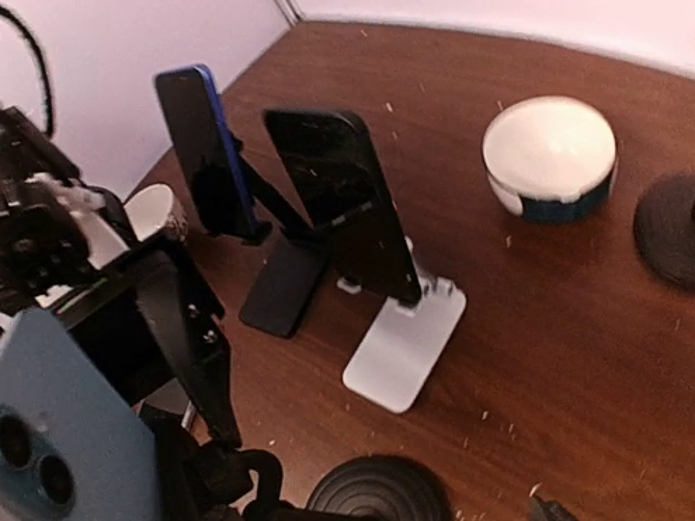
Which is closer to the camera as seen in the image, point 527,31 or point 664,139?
point 664,139

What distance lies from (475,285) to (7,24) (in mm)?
731

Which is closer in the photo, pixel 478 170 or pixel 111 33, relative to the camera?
pixel 478 170

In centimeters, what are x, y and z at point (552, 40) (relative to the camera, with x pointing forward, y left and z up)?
(51.4, -25.2, 27.9)

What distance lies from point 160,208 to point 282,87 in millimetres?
278

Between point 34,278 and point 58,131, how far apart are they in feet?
2.096

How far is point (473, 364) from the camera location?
1.149ft

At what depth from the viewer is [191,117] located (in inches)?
13.41

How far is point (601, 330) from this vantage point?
31.9 cm

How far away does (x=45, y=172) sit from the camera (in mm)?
216

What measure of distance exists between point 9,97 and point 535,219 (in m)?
0.733

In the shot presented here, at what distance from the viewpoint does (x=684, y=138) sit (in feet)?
1.203

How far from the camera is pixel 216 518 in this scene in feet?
0.273

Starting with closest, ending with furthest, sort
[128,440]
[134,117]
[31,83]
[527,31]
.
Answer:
1. [128,440]
2. [527,31]
3. [31,83]
4. [134,117]

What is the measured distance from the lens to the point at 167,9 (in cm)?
70.1

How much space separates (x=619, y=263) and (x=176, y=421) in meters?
0.335

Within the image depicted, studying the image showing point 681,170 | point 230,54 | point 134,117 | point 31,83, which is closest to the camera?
point 681,170

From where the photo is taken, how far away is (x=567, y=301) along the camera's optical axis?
34.2 cm

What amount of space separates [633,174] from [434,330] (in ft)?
0.763

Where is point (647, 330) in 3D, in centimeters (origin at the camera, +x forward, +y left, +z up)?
(30.2, -22.2, -5.1)

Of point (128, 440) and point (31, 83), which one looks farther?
point (31, 83)

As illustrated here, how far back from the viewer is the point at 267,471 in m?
0.186

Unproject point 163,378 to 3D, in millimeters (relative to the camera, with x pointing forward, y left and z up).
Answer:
(224, 93, -59)
